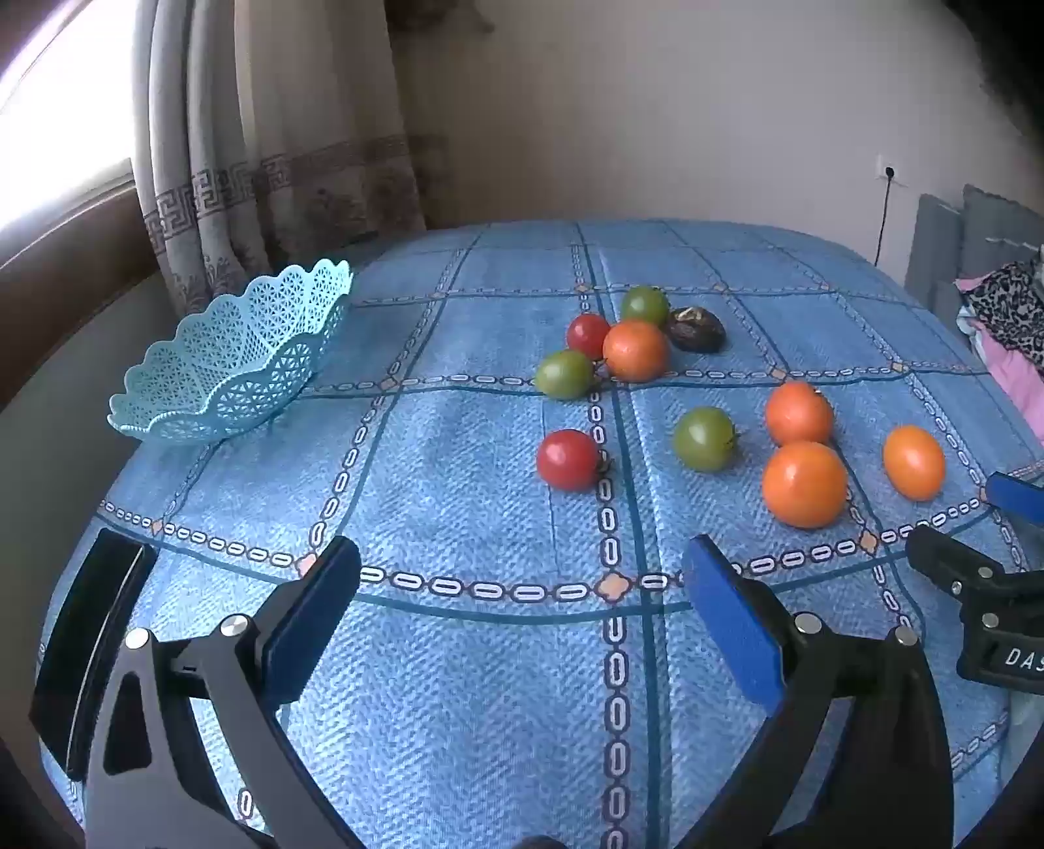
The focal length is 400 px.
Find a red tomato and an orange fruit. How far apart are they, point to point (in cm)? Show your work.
Red tomato: at (567, 455), depth: about 16.5 cm
Orange fruit: at (806, 479), depth: about 12.8 cm
Gap in the image plane: about 9.4 cm
Depth gap = 16.5 - 12.8 = 3.7 cm
Total distance = sqrt(gap in the image plane^2 + depth gap^2) = sqrt(9.4^2 + 3.7^2) = 10.1 cm
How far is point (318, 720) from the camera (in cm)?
10.0
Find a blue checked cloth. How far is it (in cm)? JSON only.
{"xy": [520, 670], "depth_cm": 11.9}
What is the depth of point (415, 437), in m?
0.206
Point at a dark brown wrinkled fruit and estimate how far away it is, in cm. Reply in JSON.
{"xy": [693, 328], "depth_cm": 23.5}
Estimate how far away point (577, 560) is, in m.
0.150
